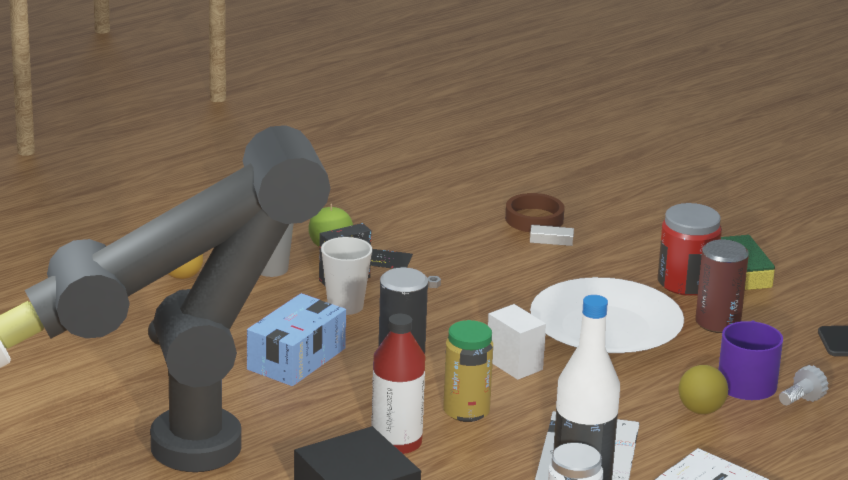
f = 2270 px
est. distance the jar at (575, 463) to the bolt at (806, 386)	0.5 meters
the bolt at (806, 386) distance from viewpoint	3.1 meters
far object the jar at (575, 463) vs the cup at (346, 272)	the cup
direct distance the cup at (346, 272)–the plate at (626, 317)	0.4 meters
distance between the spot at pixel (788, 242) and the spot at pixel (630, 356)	0.5 meters
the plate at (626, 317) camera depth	3.3 meters
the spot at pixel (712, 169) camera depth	3.8 meters
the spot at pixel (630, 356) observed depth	3.2 meters
